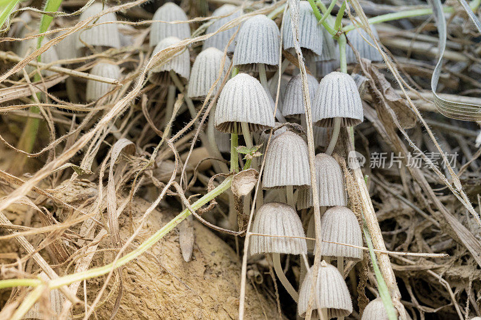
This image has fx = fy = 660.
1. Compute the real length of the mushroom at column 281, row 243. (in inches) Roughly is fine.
That's around 1 inch.
